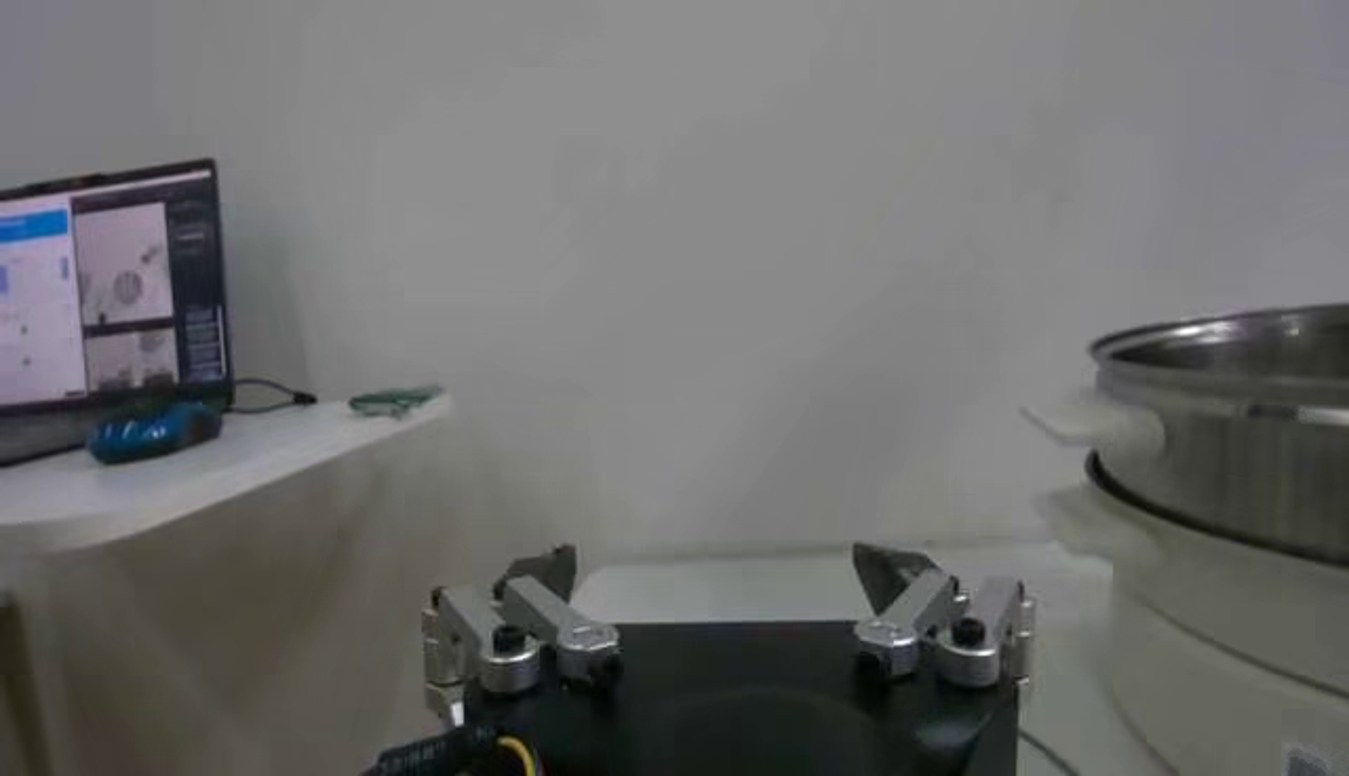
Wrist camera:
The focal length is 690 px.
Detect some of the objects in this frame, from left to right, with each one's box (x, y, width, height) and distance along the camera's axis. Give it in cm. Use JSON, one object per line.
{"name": "black laptop", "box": [0, 160, 232, 304], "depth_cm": 70.1}
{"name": "blue computer mouse", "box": [89, 401, 132, 63], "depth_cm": 46.4}
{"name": "green cable", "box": [348, 384, 95, 36], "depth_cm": 57.2}

